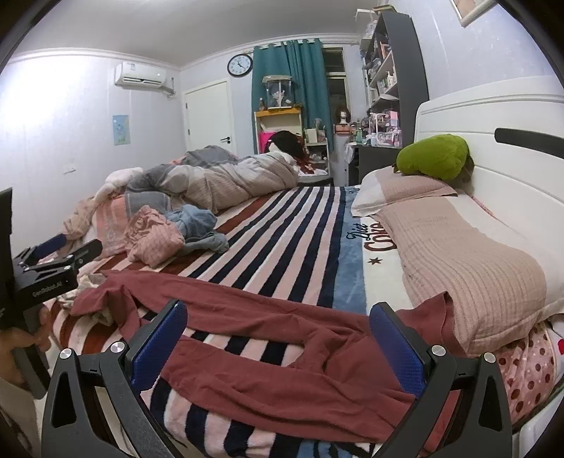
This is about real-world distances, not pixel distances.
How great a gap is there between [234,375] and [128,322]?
0.856 ft

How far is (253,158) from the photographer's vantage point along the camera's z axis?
1228 mm

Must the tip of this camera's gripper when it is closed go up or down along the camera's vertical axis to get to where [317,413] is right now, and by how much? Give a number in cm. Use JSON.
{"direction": "down", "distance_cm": 17.2}

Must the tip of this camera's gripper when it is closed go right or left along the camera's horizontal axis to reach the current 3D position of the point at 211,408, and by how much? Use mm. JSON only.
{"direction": "left", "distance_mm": 88}

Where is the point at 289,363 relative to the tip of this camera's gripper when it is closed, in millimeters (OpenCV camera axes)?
(18, 148, 160)

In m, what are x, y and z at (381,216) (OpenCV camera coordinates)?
(0.400, -0.093, 0.764)

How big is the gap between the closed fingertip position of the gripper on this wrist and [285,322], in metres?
0.237

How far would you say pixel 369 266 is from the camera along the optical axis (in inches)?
20.23

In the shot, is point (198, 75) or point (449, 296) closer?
point (449, 296)

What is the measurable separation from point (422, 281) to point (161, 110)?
373.3 centimetres

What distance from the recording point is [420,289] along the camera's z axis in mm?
353

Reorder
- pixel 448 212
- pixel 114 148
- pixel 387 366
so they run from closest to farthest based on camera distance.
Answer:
pixel 387 366, pixel 448 212, pixel 114 148

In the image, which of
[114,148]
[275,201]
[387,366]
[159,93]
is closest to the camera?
[387,366]

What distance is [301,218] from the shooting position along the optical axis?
886 millimetres

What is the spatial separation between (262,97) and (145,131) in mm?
1751

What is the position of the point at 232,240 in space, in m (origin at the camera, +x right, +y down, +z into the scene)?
(-0.155, 0.001, 0.739)

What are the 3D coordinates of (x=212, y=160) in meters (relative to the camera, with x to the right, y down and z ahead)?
(-0.347, -0.424, 1.070)

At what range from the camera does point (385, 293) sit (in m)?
0.411

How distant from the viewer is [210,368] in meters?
0.270

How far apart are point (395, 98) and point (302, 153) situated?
1.118 meters

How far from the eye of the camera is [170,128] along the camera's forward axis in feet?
9.469

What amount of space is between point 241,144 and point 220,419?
3.420 metres

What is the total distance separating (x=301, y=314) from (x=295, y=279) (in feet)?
0.450

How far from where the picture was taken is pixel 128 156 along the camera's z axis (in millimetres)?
2206

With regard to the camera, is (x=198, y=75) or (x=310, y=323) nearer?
(x=310, y=323)

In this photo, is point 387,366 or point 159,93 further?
point 159,93

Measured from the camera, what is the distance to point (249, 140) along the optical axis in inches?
120.43
